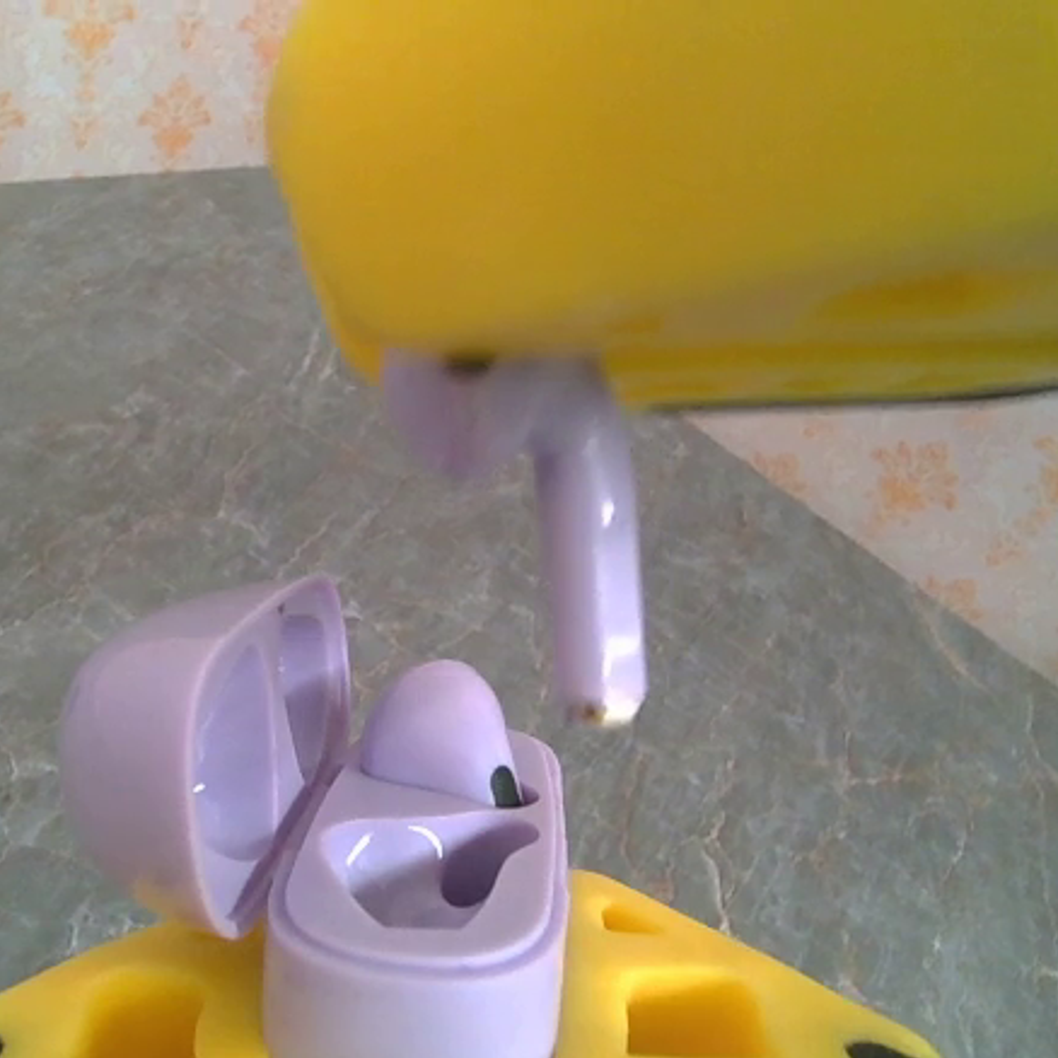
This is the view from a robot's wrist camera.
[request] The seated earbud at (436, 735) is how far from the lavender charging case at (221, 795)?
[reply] 1.9 centimeters
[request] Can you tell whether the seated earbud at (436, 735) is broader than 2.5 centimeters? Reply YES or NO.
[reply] NO
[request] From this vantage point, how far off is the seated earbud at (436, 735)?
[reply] 7.8 centimeters
